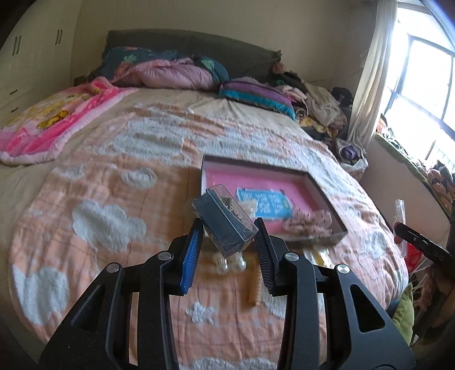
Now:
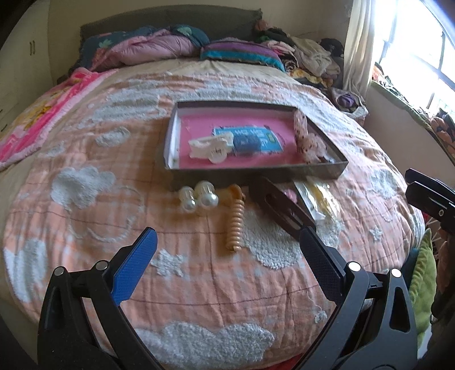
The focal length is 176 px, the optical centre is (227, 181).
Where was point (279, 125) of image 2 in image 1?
[292, 189]
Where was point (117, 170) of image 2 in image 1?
[147, 219]
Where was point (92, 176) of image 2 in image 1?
[120, 218]
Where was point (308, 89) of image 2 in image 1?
[317, 145]
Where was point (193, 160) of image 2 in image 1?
hidden
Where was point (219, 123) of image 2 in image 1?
[241, 184]
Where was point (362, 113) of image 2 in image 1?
[362, 166]
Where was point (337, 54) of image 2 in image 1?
[346, 104]
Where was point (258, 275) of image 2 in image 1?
[270, 323]
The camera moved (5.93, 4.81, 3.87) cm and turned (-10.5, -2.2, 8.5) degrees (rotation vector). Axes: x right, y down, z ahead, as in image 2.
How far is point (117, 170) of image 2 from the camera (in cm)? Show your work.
Same point in image 1: (147, 219)
Lens distortion: too large to triangulate
Estimated depth ≈ 23.7 cm
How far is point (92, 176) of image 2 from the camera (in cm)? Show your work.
Same point in image 1: (120, 218)
Lens distortion: too large to triangulate
Estimated depth ≈ 22.1 cm
